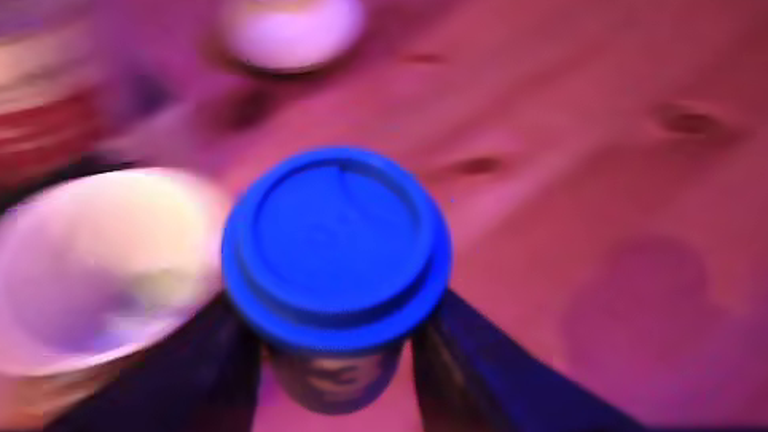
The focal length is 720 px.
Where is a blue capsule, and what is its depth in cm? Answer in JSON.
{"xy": [336, 255], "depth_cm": 10.5}
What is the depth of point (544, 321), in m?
0.281
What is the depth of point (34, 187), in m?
0.302
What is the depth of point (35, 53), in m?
0.278
